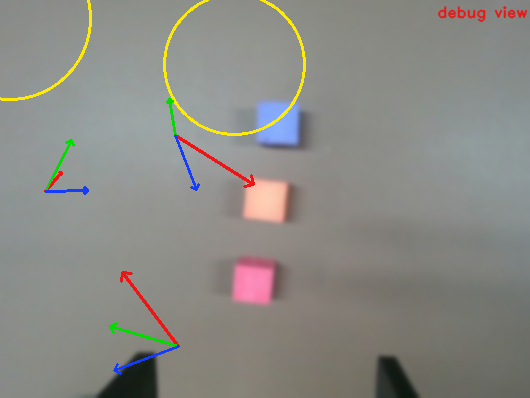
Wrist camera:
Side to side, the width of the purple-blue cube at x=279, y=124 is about 63 mm.
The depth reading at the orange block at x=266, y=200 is 578 mm.
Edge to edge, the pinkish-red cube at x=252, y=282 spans 63 mm.
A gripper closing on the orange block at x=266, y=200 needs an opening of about 62 mm.
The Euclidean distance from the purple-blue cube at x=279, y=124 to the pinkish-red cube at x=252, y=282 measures 247 mm.
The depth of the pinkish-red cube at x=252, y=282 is 595 mm.
